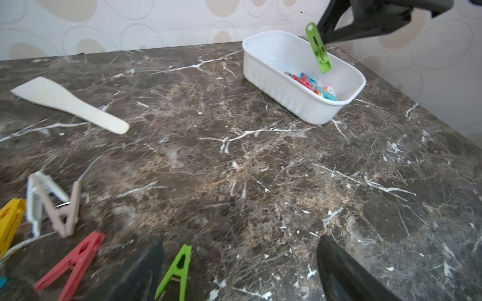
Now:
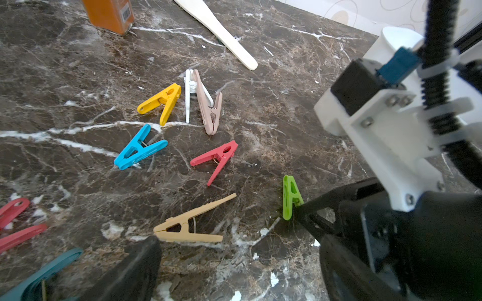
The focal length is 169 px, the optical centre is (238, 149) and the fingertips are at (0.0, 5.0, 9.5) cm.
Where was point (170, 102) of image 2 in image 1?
[5, 225]
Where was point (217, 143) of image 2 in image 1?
[79, 241]
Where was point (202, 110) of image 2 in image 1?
[49, 215]
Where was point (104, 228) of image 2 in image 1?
out of view
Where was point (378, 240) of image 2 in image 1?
out of view
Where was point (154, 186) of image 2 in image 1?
out of view
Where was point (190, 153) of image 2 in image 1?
[43, 271]
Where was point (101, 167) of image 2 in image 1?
out of view
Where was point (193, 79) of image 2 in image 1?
[36, 184]
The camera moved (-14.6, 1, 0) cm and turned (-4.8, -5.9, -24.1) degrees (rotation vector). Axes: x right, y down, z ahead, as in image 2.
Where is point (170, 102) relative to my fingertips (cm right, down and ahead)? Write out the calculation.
Same point in image 1: (5, 225)
Lens distortion: small
With the camera's turn undone = (5, 225) rotated by (4.8, 5.9, 24.1) degrees = (45, 117)
Shift in x = 45 - 170 = -125 px
Pixels from centre = 45 - 238 = -193 px
Depth = (focal length × move right - pixels from centre × move ahead) / shift = (169 × (-14.6) - (-193) × 0) / (-125) = (-2467.4 - 0) / (-125) = -2467.4 / (-125) = 19.7 cm
Right of the camera ≈ -8.0 cm
Down from the camera ≈ -5.2 cm
Offset = (right, down, depth) - fingertips = (-8.0, -5.2, 19.7) - (0.0, 5.0, 9.5) = (-8.0, -10.2, 10.2) cm
Between the fingers? no
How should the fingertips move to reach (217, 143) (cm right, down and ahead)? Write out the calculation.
Same point in image 1: (79, 241)
Lens distortion: small
With the camera's turn undone = (79, 241) rotated by (4.8, 5.9, 24.1) degrees = (94, 156)
Shift in x = 94 - 217 = -123 px
Pixels from centre = 94 - 238 = -144 px
Depth = (focal length × move right - pixels from centre × move ahead) / shift = (169 × (-14.6) - (-144) × 0) / (-123) = (-2467.4 - 0) / (-123) = -2467.4 / (-123) = 20.1 cm
Right of the camera = (x - centre x) × depth / focal length = (217 - 238) × 20.1 / 169 = -2.5 cm
Down from the camera = (y - centre y) × depth / focal length = (143 - 149) × 20.1 / 169 = -0.7 cm
Offset = (right, down, depth) - fingertips = (-2.5, -0.7, 20.1) - (0.0, 5.0, 9.5) = (-2.5, -5.7, 10.6) cm
Between the fingers? no
